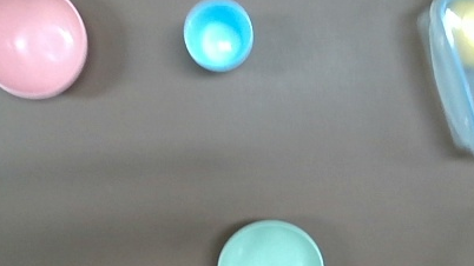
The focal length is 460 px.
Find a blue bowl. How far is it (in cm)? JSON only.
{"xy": [218, 34], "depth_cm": 57.4}
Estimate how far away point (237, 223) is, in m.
0.62
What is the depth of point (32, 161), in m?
0.61
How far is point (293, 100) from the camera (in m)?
0.59
